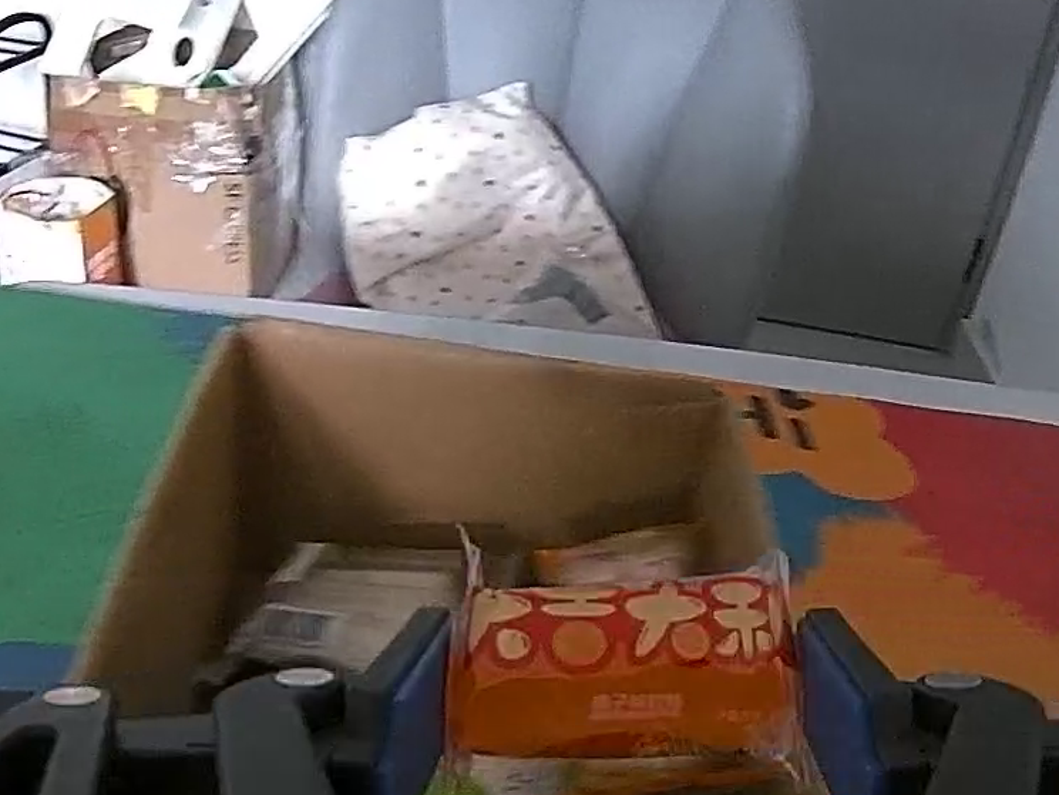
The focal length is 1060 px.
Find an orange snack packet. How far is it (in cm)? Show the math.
Pixel: (560, 670)
Edges: (623, 586), (623, 757)
Apparent size = 757 - 586 = 171 px
Physical size ≈ 2.3 cm
Distance = focal length × physical size / apparent size = 1060 × 2.3 / 171 = 14.3 cm
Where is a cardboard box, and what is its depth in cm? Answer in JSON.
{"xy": [306, 432], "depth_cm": 31.5}
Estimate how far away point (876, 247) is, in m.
2.08
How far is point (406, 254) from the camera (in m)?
0.92
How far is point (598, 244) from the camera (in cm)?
99.4
